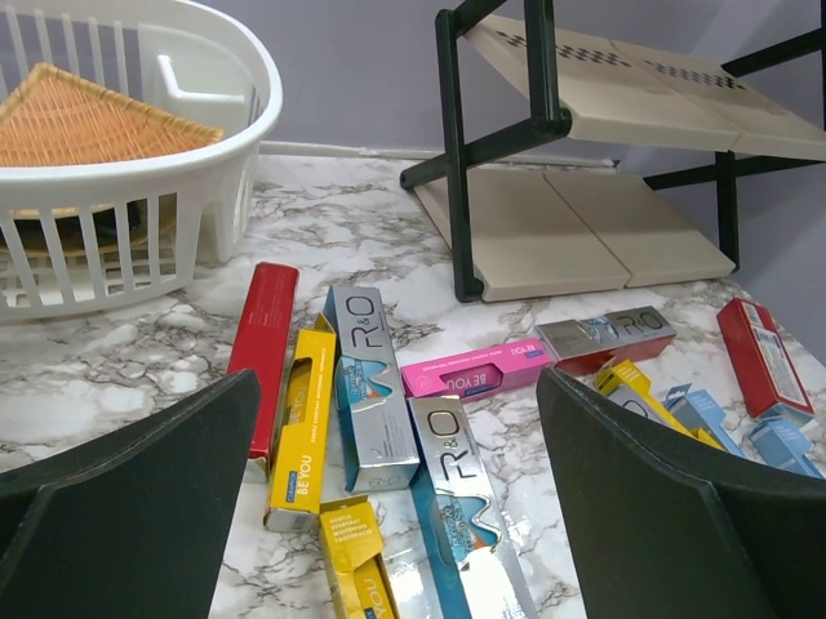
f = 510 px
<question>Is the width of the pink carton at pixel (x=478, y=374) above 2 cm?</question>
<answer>yes</answer>
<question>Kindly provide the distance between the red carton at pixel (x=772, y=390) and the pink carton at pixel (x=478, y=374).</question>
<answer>Around 36.3 cm.</answer>
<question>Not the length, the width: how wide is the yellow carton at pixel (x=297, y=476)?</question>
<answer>3.3 cm wide.</answer>
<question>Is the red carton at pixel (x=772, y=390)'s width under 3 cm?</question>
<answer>no</answer>
